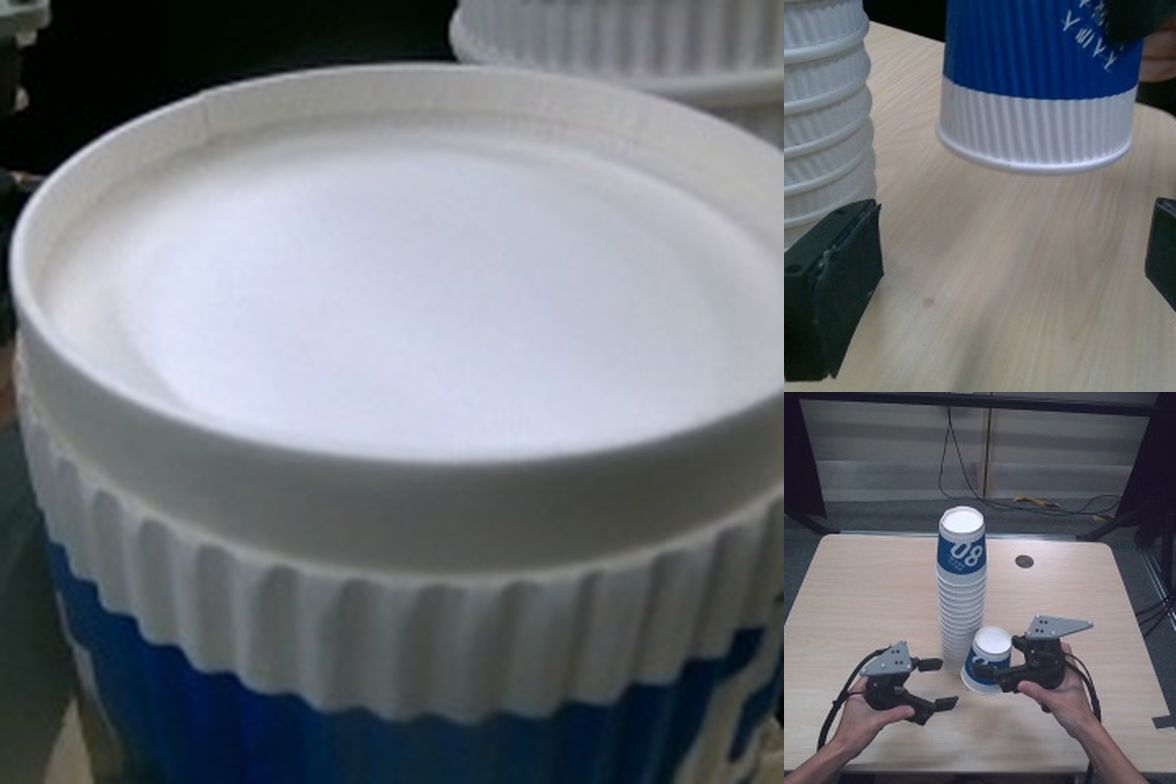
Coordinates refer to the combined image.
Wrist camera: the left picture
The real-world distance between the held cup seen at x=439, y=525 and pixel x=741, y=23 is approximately 8.6 cm.
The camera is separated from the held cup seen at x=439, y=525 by 5.1 cm.
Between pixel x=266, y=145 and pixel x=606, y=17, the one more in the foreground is pixel x=266, y=145.
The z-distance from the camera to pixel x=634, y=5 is 11.2 cm.
